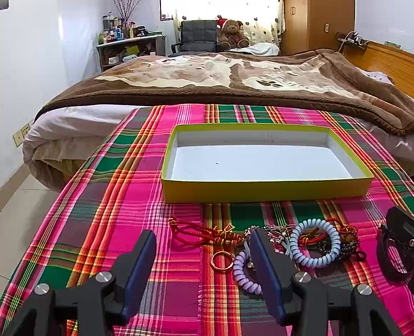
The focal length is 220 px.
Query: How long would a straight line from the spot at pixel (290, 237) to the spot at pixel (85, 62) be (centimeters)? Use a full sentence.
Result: From the spot at pixel (290, 237) to the spot at pixel (85, 62) it is 240.2 centimeters.
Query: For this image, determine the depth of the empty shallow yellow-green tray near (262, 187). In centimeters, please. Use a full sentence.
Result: From the viewpoint of this photo, the empty shallow yellow-green tray near (262, 187) is 23.4 centimeters away.
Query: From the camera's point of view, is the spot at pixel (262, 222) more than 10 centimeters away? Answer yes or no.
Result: yes
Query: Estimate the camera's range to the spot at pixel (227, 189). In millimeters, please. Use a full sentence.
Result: The z-distance from the camera to the spot at pixel (227, 189) is 236 millimeters.
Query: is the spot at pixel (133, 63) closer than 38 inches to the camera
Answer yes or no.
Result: no
